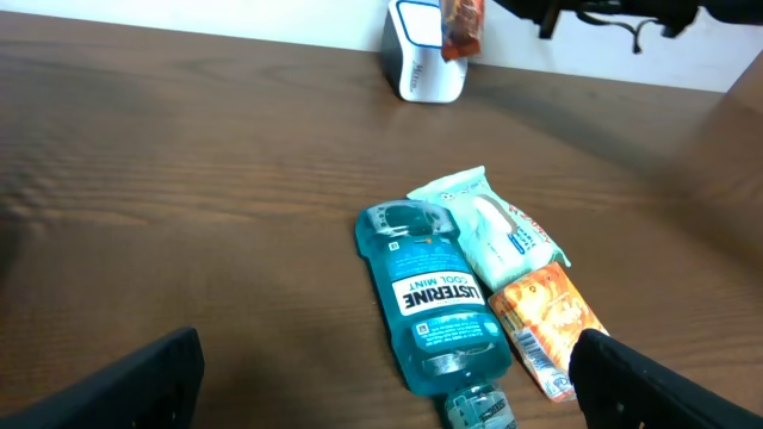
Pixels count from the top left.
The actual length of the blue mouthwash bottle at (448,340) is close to 13.3 cm.
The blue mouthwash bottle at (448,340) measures 6.2 cm across.
